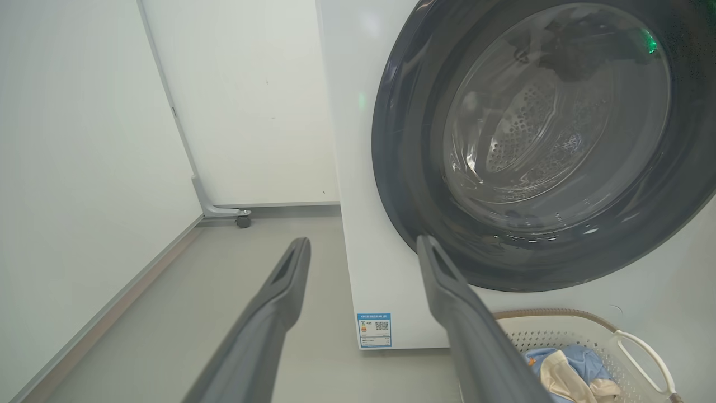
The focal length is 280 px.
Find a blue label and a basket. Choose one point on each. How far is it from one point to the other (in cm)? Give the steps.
Blue label: pixel (374, 331), depth ≈ 52.8 cm
Basket: pixel (559, 336), depth ≈ 45.5 cm
Gap across the image ≈ 31.2 cm
Depth gap = 52.8 - 45.5 = 7.3 cm
Distance = √(gap across the image² + depth gap²) = √(31.2² + 7.3²) = 32.0 cm
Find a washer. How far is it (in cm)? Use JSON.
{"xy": [347, 167], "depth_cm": 36.6}
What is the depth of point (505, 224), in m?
0.402
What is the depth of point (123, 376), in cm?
56.2
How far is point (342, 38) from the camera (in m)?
0.289
